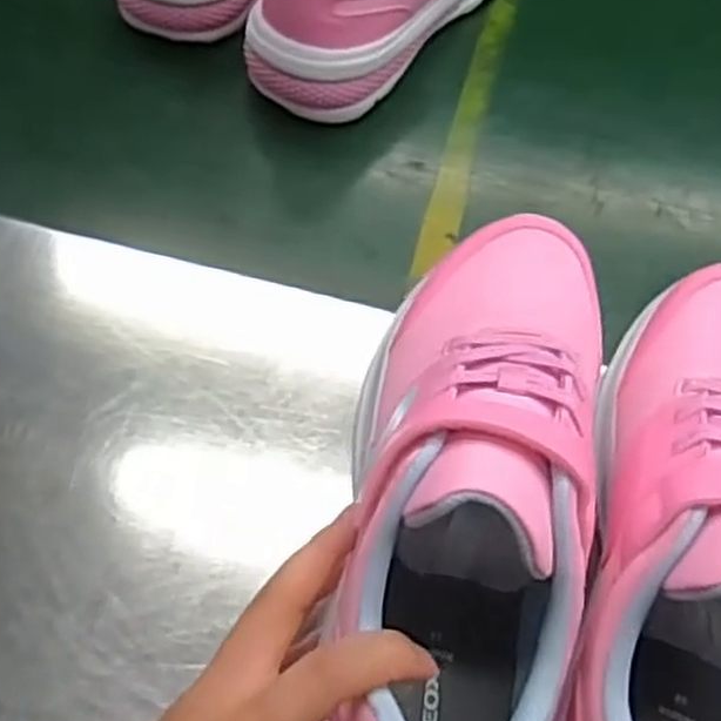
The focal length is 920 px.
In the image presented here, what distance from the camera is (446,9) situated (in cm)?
55.2

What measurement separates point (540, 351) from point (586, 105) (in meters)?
0.247

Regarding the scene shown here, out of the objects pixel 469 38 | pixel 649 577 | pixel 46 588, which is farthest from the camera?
pixel 469 38

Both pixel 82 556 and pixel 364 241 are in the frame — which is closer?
pixel 82 556

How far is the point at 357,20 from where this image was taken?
1.600 feet

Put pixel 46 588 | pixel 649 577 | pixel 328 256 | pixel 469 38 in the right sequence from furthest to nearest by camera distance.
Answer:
pixel 469 38 → pixel 328 256 → pixel 46 588 → pixel 649 577

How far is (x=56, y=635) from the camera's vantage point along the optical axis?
38.1 cm

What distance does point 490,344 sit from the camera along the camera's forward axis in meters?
0.369

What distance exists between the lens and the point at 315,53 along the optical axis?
0.492 m

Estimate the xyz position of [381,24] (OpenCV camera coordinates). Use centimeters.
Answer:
(1.1, -18.7, 50.2)

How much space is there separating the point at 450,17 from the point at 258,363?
268 millimetres

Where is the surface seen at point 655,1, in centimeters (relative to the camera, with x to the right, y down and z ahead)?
(19.2, -23.4, 58.7)

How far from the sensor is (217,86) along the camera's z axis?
545 millimetres

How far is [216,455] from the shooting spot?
420 mm

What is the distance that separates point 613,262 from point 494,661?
0.247 meters

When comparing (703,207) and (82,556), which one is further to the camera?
(703,207)

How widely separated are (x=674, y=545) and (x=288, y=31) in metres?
0.333

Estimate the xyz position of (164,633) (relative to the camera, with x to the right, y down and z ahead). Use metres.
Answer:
(-0.080, 0.111, 0.385)

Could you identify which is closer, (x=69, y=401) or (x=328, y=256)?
(x=69, y=401)

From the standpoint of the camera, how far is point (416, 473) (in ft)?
1.018

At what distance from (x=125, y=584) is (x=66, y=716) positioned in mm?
54

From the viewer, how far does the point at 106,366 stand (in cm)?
43.4

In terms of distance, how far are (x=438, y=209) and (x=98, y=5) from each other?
0.827 feet
